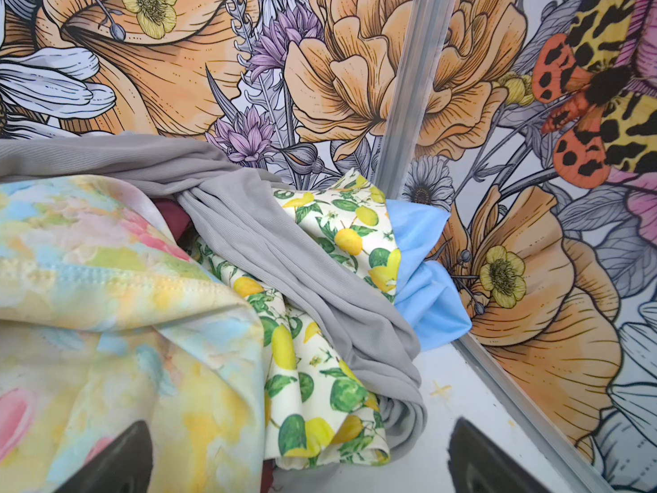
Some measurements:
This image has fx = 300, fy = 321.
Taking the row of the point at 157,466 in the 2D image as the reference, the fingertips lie above it.
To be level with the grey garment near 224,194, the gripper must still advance 17.2 cm.
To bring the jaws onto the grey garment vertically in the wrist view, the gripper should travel 2.8 cm up.
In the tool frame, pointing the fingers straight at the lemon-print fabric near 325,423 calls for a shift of 1.4 cm right and 5.0 cm down.
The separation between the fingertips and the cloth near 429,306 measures 22.3 cm.
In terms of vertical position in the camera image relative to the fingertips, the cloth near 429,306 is further up.
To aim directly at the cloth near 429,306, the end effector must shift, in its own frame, down.
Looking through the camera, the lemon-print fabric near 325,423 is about 15.4 cm away.
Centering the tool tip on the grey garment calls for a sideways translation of 5.7 cm left.
